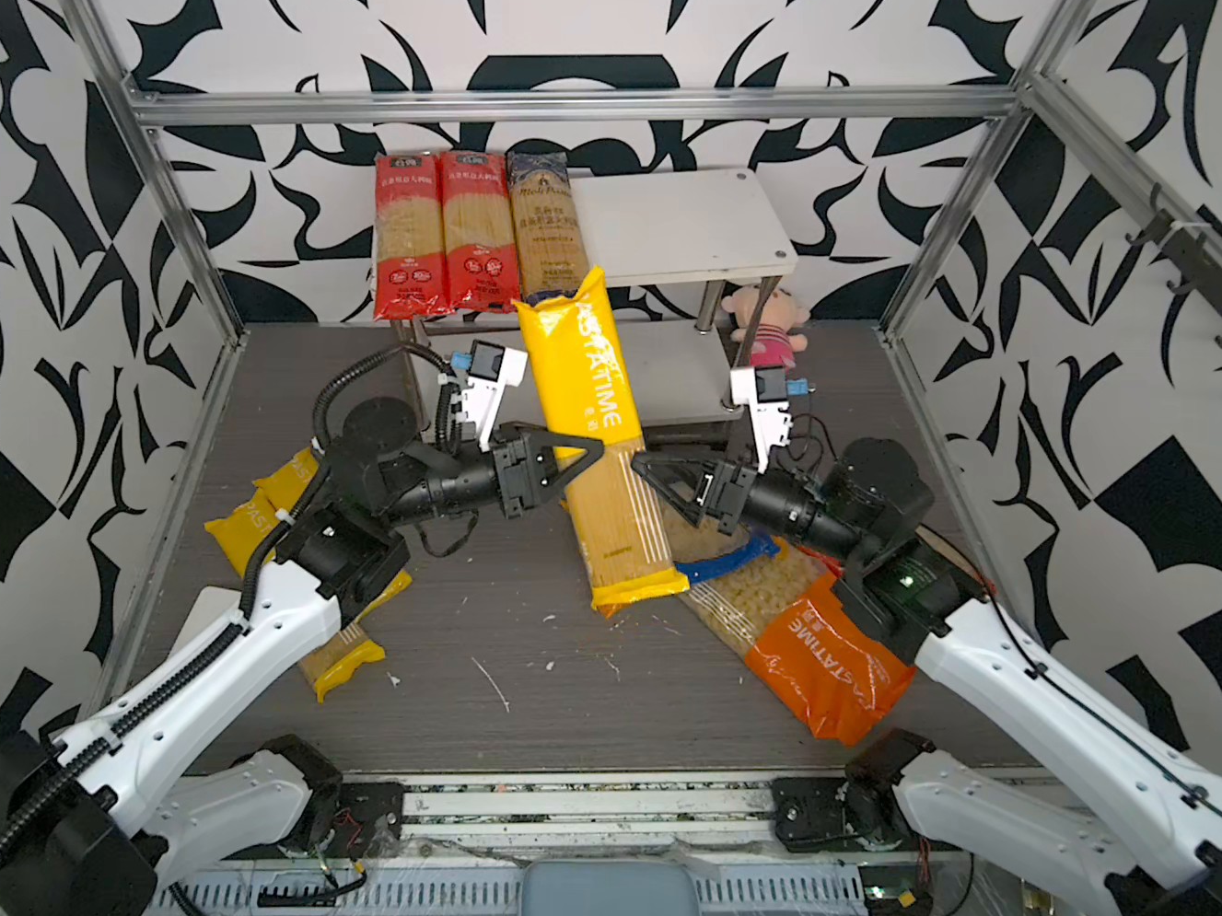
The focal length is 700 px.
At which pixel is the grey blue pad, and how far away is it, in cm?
(569, 906), 68.0 cm
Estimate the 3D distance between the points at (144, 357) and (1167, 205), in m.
1.273
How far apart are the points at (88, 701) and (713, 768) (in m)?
0.769
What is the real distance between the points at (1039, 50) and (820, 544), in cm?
77.2
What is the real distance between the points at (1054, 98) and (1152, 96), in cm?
12.5
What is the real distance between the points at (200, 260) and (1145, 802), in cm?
125.8
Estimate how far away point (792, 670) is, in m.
0.830
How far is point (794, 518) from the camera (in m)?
0.589
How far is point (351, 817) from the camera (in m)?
0.749
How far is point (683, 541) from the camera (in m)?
0.928
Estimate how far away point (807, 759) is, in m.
0.800
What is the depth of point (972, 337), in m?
1.082
